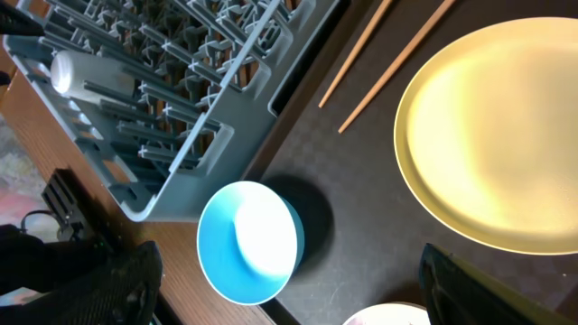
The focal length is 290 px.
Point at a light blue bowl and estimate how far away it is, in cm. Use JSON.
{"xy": [249, 231], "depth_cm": 33.7}
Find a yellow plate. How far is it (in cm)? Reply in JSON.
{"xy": [486, 130], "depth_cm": 25.0}
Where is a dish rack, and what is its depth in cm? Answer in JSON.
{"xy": [209, 52], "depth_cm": 38.3}
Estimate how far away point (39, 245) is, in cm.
35.1
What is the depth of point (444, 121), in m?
0.264
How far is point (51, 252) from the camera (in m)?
0.362
